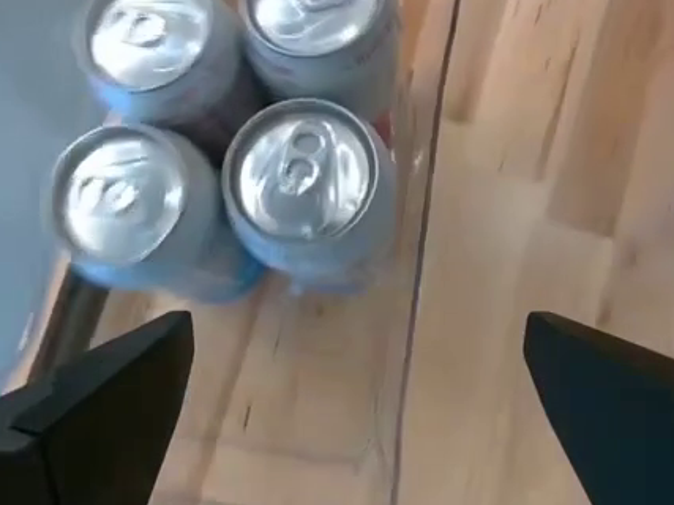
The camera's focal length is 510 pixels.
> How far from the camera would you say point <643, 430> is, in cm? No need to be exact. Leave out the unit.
8
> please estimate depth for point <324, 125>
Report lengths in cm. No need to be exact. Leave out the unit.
18
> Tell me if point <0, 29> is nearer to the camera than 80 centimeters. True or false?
false
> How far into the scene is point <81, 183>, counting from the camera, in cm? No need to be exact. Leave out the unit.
19
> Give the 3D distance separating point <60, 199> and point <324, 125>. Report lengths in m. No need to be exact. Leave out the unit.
0.10
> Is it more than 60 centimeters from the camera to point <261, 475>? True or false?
false
